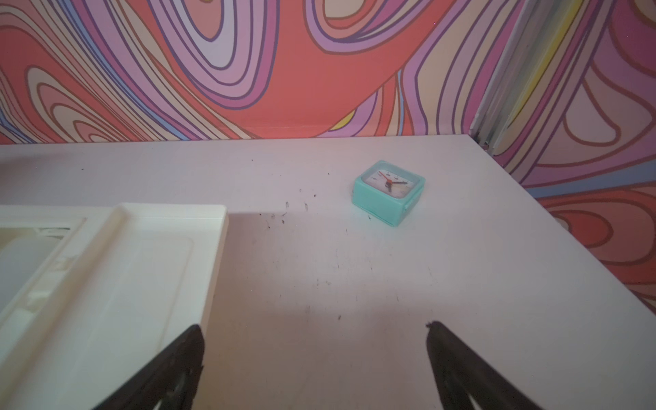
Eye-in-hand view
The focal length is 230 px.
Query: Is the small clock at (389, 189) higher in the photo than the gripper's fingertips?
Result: Yes.
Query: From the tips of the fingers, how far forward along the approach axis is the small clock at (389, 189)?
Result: 173 mm.
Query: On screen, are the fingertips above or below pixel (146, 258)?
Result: Below.
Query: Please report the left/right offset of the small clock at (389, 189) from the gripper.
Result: Right: 75 mm.
